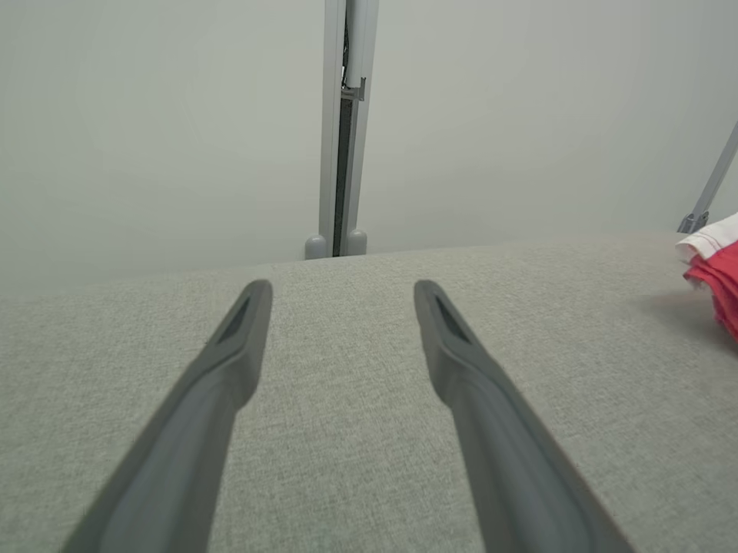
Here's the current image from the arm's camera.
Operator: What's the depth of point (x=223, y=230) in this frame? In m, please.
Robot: Approximately 0.652 metres.
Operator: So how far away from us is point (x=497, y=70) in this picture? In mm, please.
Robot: Approximately 692 millimetres.
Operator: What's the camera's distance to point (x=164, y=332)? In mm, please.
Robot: Approximately 243 millimetres.
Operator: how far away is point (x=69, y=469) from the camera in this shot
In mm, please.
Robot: Approximately 154 millimetres.
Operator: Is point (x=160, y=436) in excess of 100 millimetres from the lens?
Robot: No.
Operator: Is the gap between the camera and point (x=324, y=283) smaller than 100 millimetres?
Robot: No.
